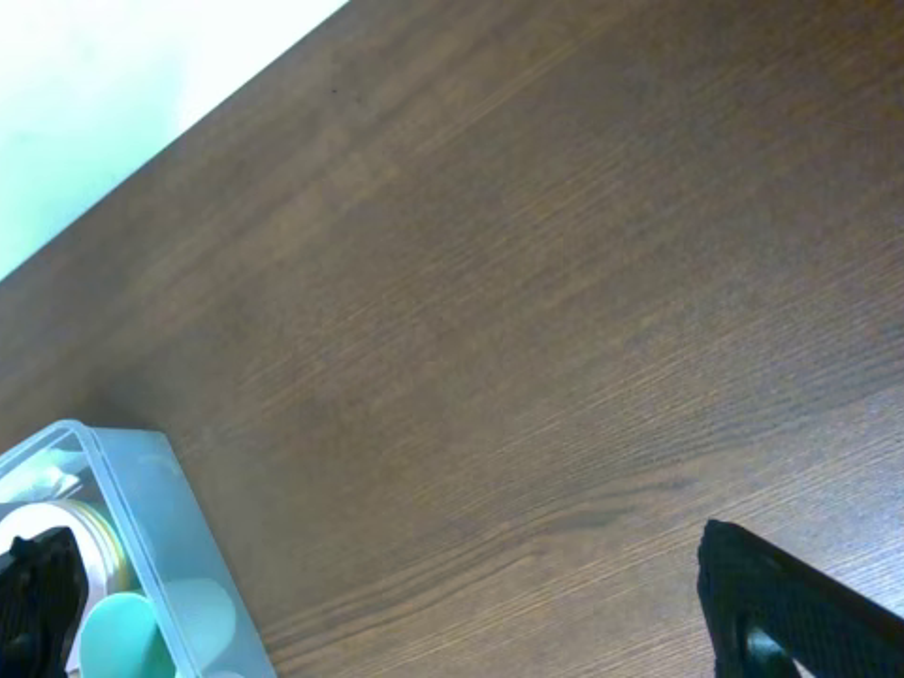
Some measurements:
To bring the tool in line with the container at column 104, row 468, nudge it left.
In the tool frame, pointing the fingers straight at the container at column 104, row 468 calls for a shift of 180mm left and 172mm down.
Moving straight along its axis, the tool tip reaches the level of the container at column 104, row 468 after 253mm.
